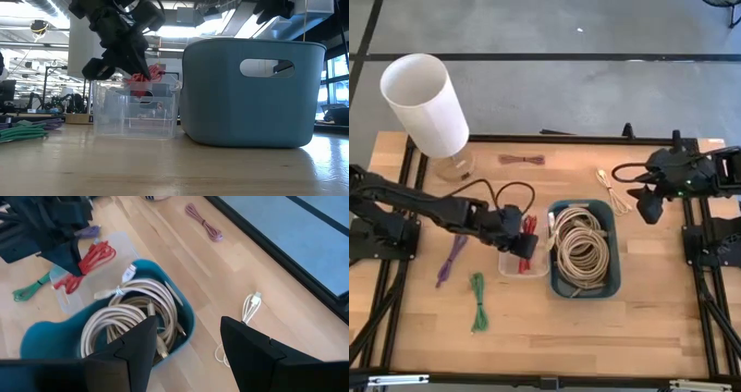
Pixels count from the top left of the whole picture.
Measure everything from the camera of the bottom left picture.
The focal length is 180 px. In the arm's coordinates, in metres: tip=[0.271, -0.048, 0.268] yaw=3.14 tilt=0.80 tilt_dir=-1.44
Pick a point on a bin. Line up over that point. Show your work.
Bin: at (40, 334)
Spot straight below the gripper: (197, 359)
Error right in the image ≈ -0.279 m
Error up in the image ≈ 0.035 m
Image right, in the arm's axes = (cos(yaw), sin(yaw)) = (cos(3.14), sin(3.14)) = (-1.000, 0.002)
Image up, in the arm's axes = (-sin(yaw), cos(yaw)) = (-0.002, -1.000)
Move = error right × image right + error up × image up = -0.279 × (-1.000, 0.002) + 0.035 × (-0.002, -1.000) = (0.279, -0.036) m
New position = tip + move = (0.271, -0.048) + (0.279, -0.036) = (0.550, -0.084) m
Length of the move = √(0.279² + (-0.036)²) = 0.281 m
Lined up before moving (within 0.02 m)? 0.281 ≥ 0.02, so no
